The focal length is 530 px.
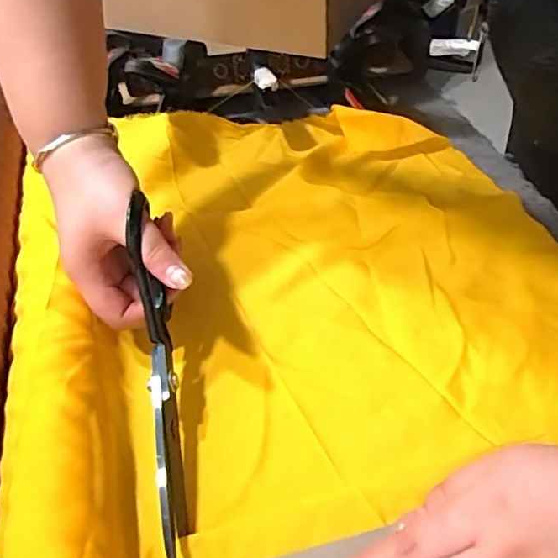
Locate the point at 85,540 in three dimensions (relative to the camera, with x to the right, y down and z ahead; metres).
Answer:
(-0.096, 0.130, 0.255)

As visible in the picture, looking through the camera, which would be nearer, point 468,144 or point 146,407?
point 146,407

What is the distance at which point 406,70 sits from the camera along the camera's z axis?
646 mm

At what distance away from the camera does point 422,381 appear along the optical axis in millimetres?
358

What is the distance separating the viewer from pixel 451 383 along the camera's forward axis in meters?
0.353

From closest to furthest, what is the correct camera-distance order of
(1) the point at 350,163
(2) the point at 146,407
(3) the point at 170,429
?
(3) the point at 170,429 < (2) the point at 146,407 < (1) the point at 350,163

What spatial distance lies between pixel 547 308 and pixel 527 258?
0.192 feet

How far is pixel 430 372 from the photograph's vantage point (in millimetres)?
363

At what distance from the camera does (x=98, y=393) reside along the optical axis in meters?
0.330

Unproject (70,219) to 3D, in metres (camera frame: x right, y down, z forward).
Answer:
(-0.139, -0.039, 0.352)

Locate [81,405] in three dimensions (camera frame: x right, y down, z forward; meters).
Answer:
(-0.117, 0.076, 0.311)

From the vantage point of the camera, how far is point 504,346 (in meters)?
0.370

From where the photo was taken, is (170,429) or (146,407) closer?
(170,429)

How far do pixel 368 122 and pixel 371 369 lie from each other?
0.290 meters

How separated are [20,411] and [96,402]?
0.043m

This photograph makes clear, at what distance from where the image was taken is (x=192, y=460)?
32.7 cm

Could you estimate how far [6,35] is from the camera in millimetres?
332

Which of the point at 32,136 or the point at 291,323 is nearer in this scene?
the point at 32,136

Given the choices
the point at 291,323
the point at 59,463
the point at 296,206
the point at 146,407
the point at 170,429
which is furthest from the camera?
the point at 296,206

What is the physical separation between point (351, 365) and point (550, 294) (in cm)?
16.7

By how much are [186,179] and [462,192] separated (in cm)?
27.3

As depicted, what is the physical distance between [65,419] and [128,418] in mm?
52

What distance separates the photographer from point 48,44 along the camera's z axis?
1.112 feet
